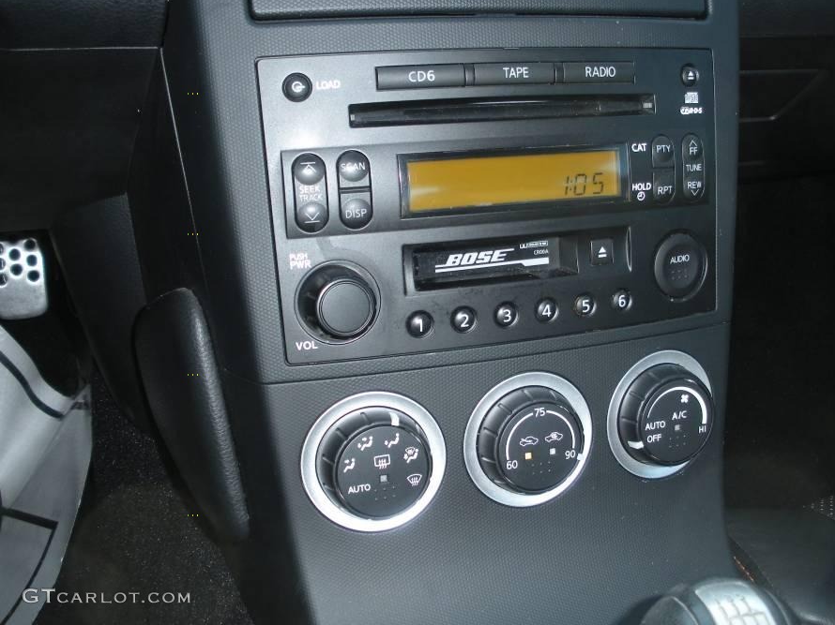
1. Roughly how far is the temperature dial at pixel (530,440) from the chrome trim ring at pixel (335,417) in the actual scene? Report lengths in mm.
approx. 82 mm
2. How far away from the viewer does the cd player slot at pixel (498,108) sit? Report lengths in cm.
approx. 56.1 cm
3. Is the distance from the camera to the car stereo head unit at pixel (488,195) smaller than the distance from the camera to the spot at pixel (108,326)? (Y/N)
Y
